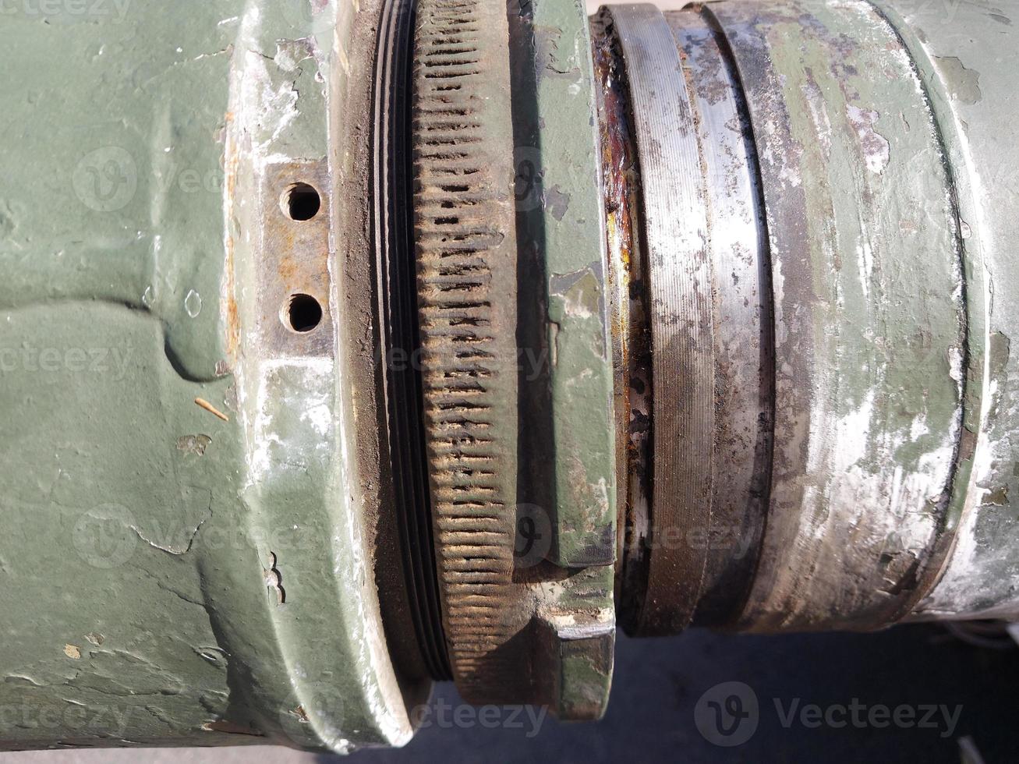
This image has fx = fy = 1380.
- What depth would a depth sensor at the camera report for the pair of bolt holes?
- About 54.9 cm.
